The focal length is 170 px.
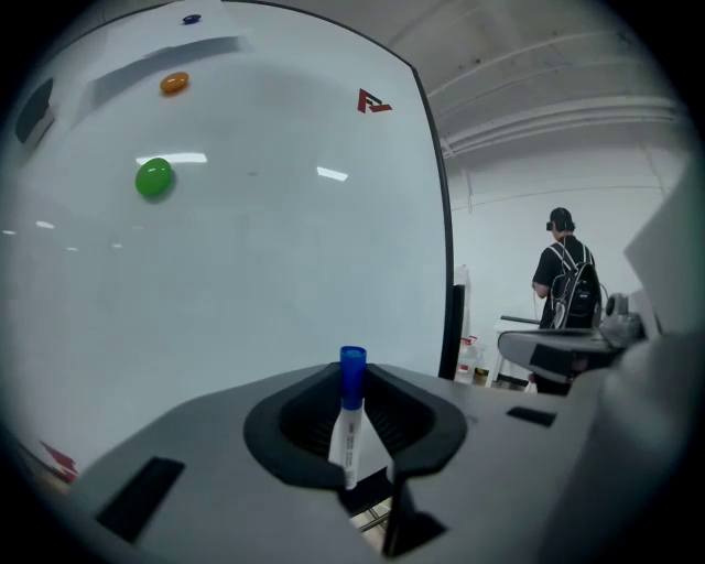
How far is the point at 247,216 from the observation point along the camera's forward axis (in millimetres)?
107

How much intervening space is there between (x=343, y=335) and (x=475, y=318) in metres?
2.391

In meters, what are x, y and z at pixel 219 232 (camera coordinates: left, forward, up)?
(0.094, 0.098, 0.036)

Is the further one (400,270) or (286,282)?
(400,270)

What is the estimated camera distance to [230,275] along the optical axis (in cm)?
10.4

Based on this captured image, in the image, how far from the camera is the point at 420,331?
20.9 centimetres

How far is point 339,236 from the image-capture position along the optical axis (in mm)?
146

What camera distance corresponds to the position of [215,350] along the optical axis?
0.319 ft

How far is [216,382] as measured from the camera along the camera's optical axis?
96 millimetres

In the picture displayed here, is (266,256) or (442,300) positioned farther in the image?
(442,300)

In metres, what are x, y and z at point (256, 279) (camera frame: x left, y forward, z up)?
(0.070, 0.113, 0.003)

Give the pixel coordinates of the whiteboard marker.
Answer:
[349,419]

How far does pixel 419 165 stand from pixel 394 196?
9.1cm

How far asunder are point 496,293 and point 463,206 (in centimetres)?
126.0

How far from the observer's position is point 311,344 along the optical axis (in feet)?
0.444

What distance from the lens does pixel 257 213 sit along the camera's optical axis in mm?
111

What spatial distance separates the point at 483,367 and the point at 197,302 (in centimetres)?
264.4

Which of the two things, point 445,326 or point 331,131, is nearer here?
point 331,131
